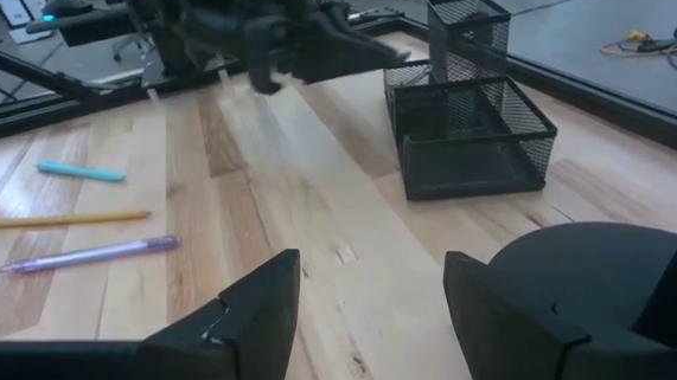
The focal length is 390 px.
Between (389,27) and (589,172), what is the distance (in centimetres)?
46.3

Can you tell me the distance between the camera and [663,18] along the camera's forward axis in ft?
9.232

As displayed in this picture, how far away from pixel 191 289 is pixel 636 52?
3.086m

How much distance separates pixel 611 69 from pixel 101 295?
2.861 meters

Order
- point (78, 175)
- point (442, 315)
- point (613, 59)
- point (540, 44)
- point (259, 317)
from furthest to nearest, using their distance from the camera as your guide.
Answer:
point (540, 44) > point (613, 59) > point (78, 175) > point (442, 315) > point (259, 317)

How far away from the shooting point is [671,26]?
2661 millimetres

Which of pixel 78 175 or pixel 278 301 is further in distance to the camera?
pixel 78 175

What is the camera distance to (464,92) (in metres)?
0.358

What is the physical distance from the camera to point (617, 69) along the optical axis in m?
2.316

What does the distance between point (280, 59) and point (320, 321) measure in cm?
19.7

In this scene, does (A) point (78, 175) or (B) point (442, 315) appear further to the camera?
(A) point (78, 175)

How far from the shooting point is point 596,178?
0.969 ft

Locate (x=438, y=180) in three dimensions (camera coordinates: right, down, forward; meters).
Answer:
(0.078, -0.007, 0.303)

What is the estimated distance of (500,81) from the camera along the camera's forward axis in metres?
0.354

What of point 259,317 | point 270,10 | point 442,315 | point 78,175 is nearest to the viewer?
point 259,317

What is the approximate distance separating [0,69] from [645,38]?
333.7cm

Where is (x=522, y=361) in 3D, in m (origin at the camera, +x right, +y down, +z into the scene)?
(0.033, 0.031, 0.069)

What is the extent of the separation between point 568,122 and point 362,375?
309mm

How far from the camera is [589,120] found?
0.360 meters

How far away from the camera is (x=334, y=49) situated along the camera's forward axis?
0.332m

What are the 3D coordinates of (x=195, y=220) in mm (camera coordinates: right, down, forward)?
(-121, 26, 324)

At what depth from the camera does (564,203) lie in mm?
278
